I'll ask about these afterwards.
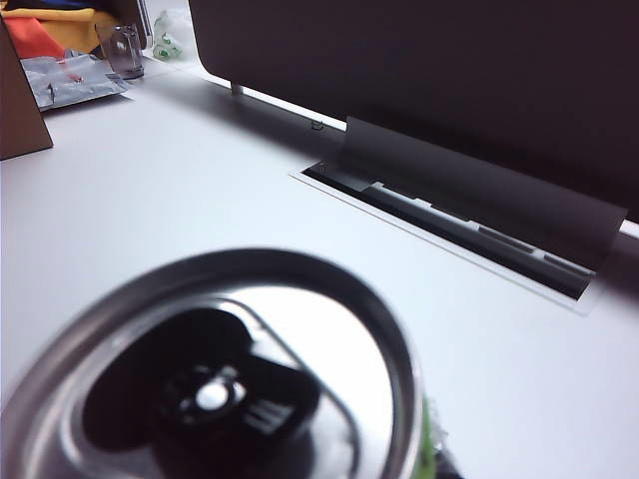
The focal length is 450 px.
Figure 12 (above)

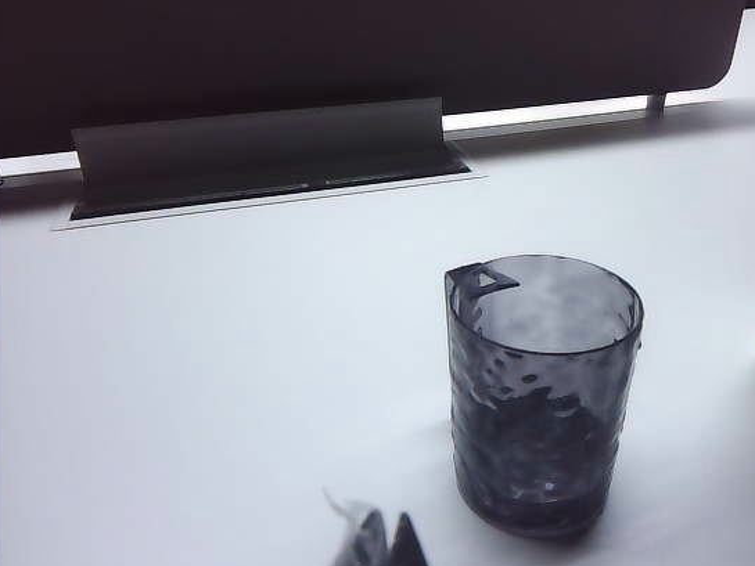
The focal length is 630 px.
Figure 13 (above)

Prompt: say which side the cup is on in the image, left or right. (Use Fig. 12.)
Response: left

